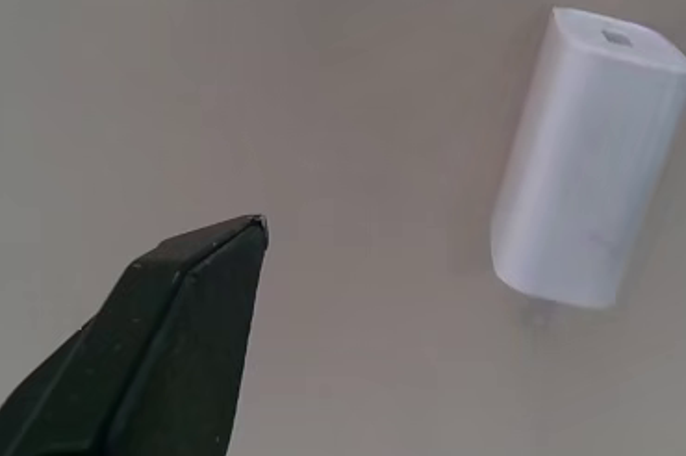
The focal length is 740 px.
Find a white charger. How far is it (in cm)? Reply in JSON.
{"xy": [592, 158], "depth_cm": 13.6}
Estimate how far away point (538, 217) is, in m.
0.14
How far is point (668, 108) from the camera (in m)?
0.13
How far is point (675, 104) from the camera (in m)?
0.13
